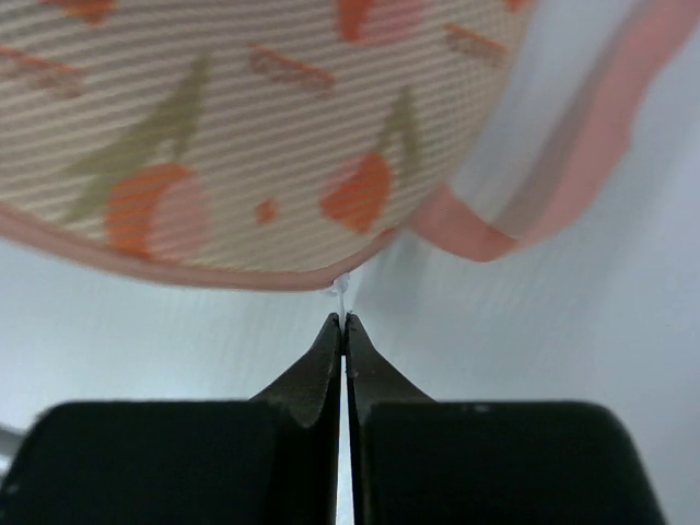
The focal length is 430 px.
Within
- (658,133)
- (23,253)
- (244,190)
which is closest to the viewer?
(244,190)

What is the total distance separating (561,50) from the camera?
141mm

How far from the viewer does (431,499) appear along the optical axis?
0.029 m

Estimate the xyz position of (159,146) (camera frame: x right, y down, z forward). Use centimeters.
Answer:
(-5.1, -3.2, 11.5)

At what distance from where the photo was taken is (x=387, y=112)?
13.0 cm

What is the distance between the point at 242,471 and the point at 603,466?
2.6 centimetres

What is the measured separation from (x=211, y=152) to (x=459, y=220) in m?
0.089

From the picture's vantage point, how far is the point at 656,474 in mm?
184

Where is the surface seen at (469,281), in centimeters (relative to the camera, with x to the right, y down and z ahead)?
(4.7, 0.7, 16.4)

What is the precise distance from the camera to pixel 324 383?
0.088m

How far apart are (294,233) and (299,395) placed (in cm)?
6.3

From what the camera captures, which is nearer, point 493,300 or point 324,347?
point 324,347

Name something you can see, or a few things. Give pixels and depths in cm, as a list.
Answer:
- printed fabric (219, 131): 12.0 cm

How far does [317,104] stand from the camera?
12.7 centimetres

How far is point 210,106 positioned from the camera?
0.118m

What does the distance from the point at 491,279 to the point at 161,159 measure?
12.1 cm

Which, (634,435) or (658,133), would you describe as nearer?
(658,133)

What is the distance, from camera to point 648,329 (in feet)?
0.545
